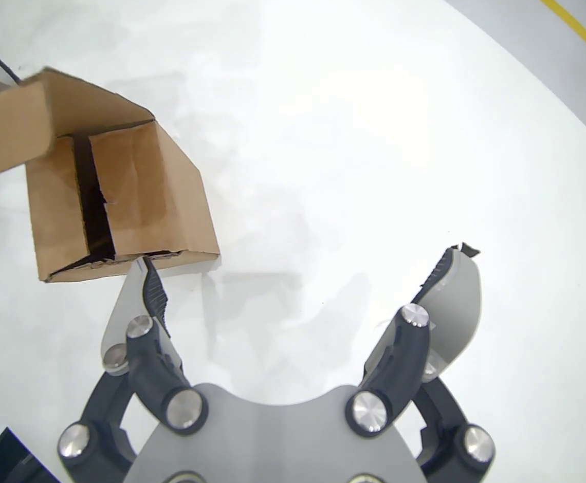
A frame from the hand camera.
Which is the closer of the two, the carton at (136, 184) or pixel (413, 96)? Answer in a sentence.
For the carton at (136, 184) versus pixel (413, 96), closer to the camera is the carton at (136, 184).

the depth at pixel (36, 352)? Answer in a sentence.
Pixel (36, 352) sits 198 mm from the camera.

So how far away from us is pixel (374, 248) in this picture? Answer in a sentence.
Pixel (374, 248) is at a depth of 220 mm.

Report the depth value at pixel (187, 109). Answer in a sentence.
The range from the camera to pixel (187, 109) is 219 mm.

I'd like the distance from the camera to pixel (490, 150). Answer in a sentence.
The distance between the camera and pixel (490, 150) comes out to 232 mm.

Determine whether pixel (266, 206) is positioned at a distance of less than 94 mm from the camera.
No

